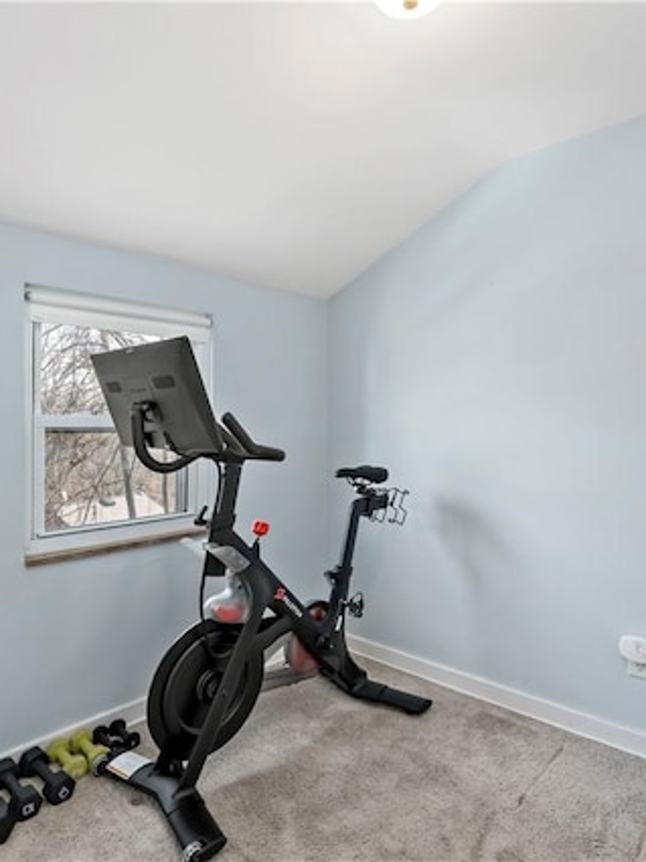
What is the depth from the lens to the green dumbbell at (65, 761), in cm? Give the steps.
Edge pixels: (51, 741), (83, 776)
Physical size across the line of sight: about 17.3 cm
Apparent size = sqrt((83 - 51)^2 + (776 - 741)^2) = 47 px
Focal length: about 580 px
Distance = focal length * physical size / apparent size = 580 * 17.3 / 47 = 213.5 cm
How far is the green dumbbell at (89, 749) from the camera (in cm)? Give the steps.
Edge pixels: (72, 733), (103, 764)
Physical size across the line of sight: about 16.2 cm
Apparent size = sqrt((103 - 72)^2 + (764 - 733)^2) = 44 px
Distance = focal length * physical size / apparent size = 580 * 16.2 / 44 = 213.5 cm
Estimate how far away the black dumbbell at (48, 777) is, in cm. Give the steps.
Edge pixels: (22, 753), (69, 799)
Physical size across the line of sight: about 22.9 cm
Apparent size = sqrt((69 - 22)^2 + (799 - 753)^2) = 66 px
Distance = focal length * physical size / apparent size = 580 * 22.9 / 66 = 201.2 cm
